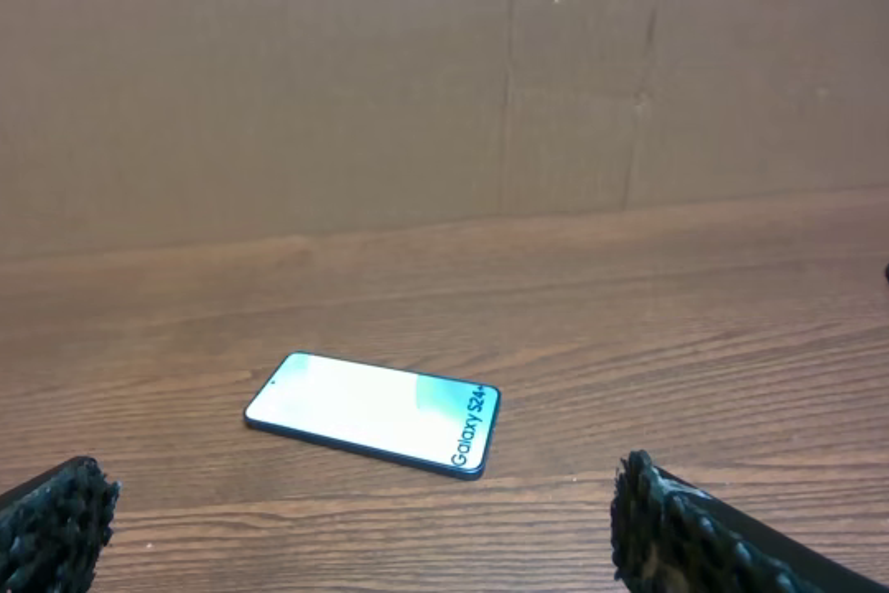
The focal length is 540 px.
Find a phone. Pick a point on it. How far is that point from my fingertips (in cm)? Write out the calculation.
Where the fingertips would meet: pixel (363, 486), depth ≈ 9.5 cm
Phone: pixel (412, 419), depth ≈ 33.7 cm
Ahead = object depth - fingertip depth = 33.7 - 9.5 = 24.2 cm
Right of the fingertips ≈ 2.8 cm
Down from the fingertips ≈ 4.3 cm
Distance = sqrt(ahead^2 + right^2 + down^2) = sqrt(24.2^2 + 2.8^2 + 4.3^2) = 24.7 cm
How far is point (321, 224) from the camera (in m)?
0.622
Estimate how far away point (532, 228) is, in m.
0.591
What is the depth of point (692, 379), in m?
0.360
